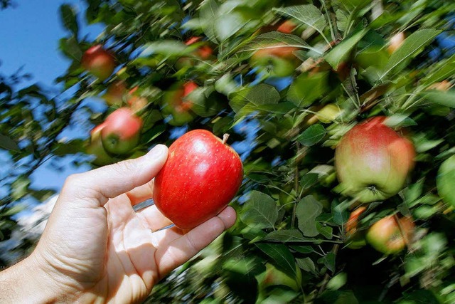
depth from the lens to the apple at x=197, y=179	53 cm.
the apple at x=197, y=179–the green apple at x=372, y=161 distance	14 cm.
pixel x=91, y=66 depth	68 cm.
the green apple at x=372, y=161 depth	50 cm.
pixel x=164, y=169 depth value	54 cm.
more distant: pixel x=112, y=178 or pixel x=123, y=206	Pixel x=123, y=206.
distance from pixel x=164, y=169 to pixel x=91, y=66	19 cm.
